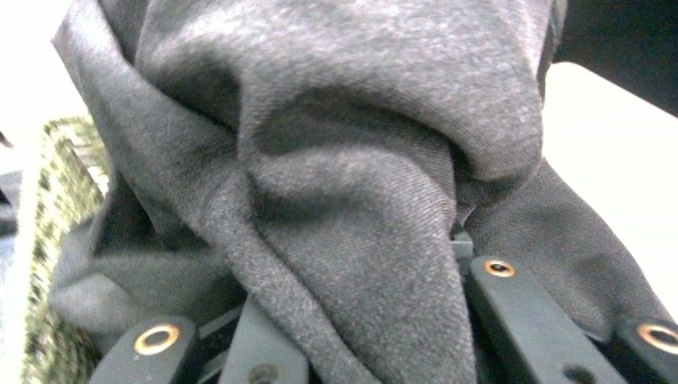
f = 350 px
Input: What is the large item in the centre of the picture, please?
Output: A piece of dark grey fabric
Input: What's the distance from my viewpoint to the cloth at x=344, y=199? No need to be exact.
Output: approx. 7 cm
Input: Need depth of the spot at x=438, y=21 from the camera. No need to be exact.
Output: approx. 7 cm
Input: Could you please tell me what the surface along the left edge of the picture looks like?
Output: Mottled yellowish-green and dark, rough-looking
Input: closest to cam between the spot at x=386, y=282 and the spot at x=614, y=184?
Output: the spot at x=386, y=282
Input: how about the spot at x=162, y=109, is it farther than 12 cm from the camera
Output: no
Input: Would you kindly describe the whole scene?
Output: A bunched piece of dark grey fabric fills most of the close-up view, with the gripper's dark fingers and their brass-coloured ringed joints along the bottom edge. Behind it are a bright white surface on the right, a dark area in the top right corner and a blurry, mottled yellowish-green strip on the left.
